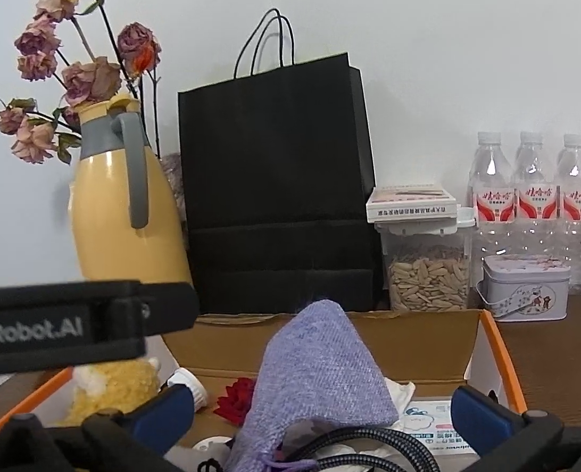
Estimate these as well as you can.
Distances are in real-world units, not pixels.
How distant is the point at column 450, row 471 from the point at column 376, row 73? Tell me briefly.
Around 519 millimetres.
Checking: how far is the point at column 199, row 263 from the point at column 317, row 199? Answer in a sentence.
I get 198 millimetres.
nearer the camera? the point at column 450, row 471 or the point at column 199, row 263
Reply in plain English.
The point at column 450, row 471, by the look of it.
